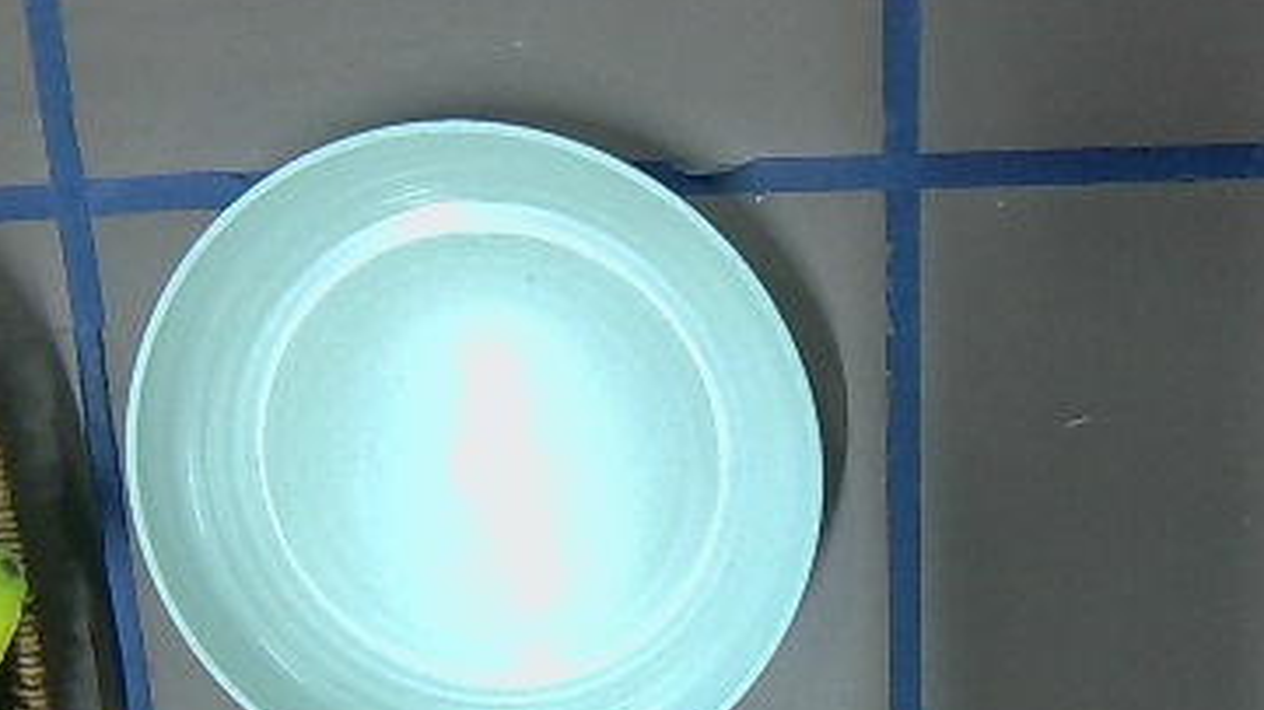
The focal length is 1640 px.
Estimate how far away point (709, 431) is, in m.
0.47
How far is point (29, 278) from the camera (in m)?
0.47
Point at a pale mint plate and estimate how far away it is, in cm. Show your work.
Position in the image: (474, 438)
Edges: (127, 463), (817, 463)
Span in the image = 817 - 127 = 690 px
Physical span ≈ 19.4 cm
Distance from the camera = focal length · physical span / span in the image = 1640 · 19.4 / 690 = 46.1 cm
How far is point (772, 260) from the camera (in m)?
0.47
